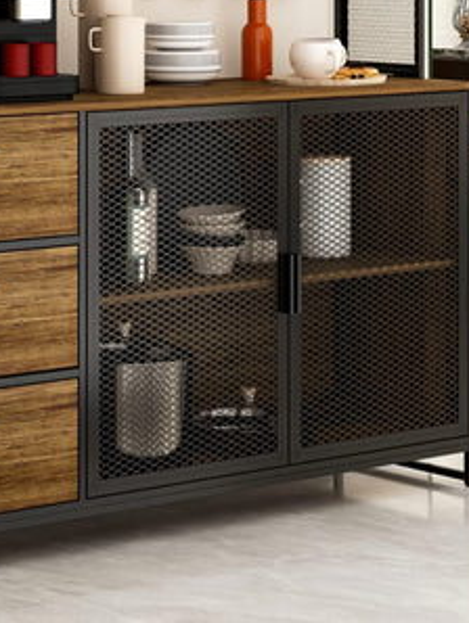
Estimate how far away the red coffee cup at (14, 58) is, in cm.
402.7
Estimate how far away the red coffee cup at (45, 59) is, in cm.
407.4
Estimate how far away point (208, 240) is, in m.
4.238
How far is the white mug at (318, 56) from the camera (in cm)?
454.3
